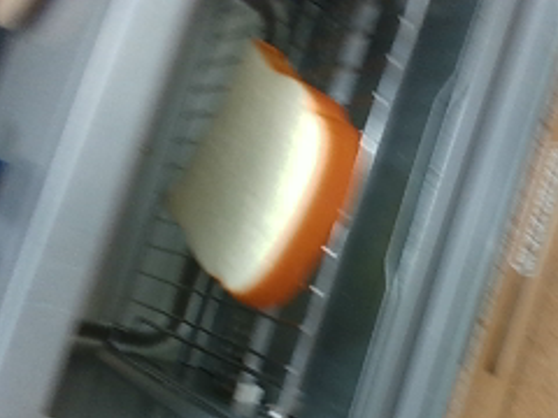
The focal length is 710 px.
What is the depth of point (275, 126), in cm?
33.2
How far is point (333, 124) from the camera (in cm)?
30.8
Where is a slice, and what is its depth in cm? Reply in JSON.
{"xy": [256, 200], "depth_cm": 32.6}
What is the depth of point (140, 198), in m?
0.482
